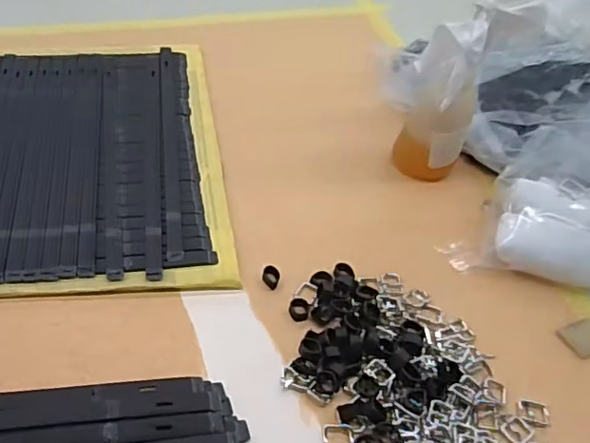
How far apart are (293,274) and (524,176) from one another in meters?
0.261

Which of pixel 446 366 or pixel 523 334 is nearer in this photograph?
pixel 446 366

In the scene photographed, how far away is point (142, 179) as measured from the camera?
21.75 inches

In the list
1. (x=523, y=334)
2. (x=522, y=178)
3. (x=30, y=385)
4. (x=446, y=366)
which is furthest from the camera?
(x=522, y=178)

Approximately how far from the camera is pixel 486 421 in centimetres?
45.6

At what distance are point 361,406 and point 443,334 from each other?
109mm

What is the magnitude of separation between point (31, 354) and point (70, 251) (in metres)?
0.103

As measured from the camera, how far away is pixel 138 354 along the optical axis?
437 mm

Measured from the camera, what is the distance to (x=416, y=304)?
1.705 ft

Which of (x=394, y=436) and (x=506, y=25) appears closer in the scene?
(x=394, y=436)

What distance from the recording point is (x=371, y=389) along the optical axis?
447 millimetres

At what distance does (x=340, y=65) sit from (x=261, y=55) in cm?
10.5

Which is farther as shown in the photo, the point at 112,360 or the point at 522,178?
the point at 522,178

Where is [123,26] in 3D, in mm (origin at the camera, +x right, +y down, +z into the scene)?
(-250, -280, 767)

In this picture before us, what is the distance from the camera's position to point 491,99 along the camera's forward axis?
739 mm

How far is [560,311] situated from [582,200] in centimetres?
11.3

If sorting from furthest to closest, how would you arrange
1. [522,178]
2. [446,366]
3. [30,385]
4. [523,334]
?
1. [522,178]
2. [523,334]
3. [446,366]
4. [30,385]

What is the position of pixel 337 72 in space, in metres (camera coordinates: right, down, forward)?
(0.046, -0.191, 0.744)

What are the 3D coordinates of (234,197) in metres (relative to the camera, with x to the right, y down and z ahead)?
(-0.068, -0.024, 0.569)

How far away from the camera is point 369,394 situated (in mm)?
444

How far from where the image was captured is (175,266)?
0.488m

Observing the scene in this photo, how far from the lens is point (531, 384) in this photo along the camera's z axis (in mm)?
491

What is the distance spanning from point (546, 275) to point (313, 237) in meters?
0.211
